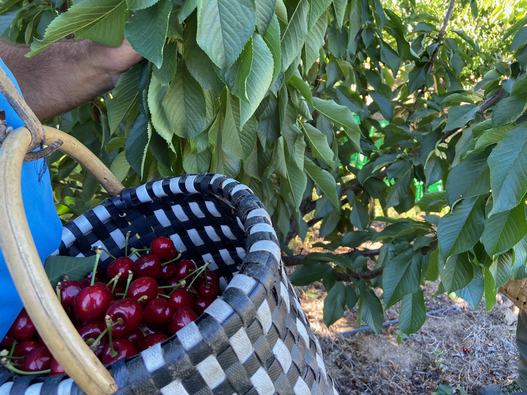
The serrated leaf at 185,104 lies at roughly 0.76 metres from the camera.
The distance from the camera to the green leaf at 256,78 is 0.68 metres.
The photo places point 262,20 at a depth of 0.67 metres.
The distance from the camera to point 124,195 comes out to 0.89 metres.
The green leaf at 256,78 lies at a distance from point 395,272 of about 0.56 metres.
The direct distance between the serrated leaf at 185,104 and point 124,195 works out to 0.21 metres.
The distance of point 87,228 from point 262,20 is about 0.44 metres.
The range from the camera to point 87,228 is 0.90 metres.
